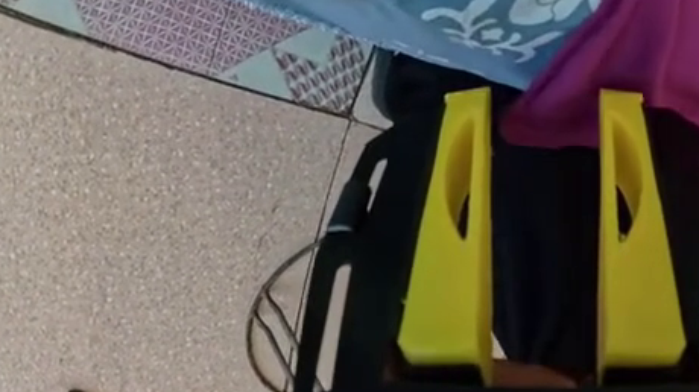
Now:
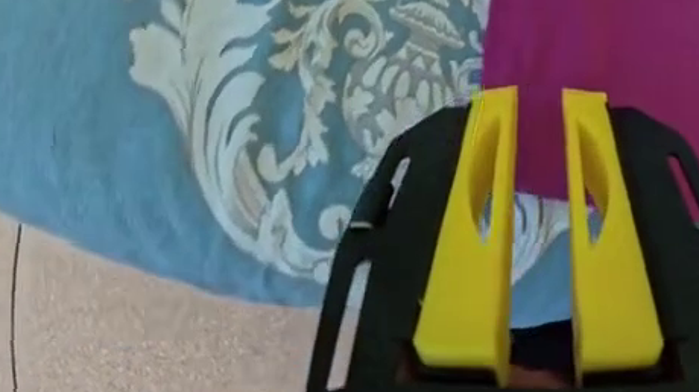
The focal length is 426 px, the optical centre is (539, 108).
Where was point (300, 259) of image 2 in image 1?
out of view
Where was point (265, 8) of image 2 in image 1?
out of view
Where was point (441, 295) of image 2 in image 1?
moved
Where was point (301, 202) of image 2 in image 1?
out of view
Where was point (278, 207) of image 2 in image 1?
out of view
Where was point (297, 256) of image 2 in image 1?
out of view
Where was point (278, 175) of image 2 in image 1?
out of view
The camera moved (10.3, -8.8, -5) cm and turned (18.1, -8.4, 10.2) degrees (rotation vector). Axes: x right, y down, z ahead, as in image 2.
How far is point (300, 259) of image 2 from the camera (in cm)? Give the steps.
Match in image 1: out of view, so can't triangulate
Depth ≈ 16.2 cm
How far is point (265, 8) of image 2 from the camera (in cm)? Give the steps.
Match in image 1: out of view, so can't triangulate
Depth ≈ 16.2 cm
